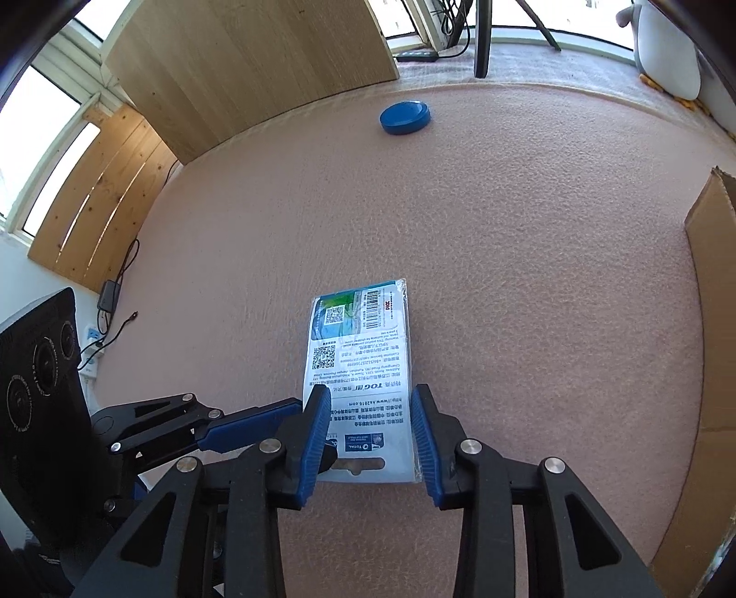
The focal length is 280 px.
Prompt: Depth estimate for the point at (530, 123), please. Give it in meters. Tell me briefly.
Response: The range from the camera to the point at (530, 123) is 0.178 m.

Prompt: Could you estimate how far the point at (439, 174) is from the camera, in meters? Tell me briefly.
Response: The estimated depth of the point at (439, 174) from the camera is 0.196 m.

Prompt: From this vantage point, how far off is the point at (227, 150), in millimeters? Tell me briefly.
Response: Measured from the camera, the point at (227, 150) is 404 mm away.

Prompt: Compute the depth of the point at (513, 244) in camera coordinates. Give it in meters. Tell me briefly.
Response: Looking through the camera, the point at (513, 244) is about 0.157 m away.

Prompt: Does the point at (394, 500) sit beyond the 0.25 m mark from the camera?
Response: No.

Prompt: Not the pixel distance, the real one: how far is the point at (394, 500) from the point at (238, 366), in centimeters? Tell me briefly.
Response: A string stretched from the point at (394, 500) to the point at (238, 366) would measure 15.9 cm.

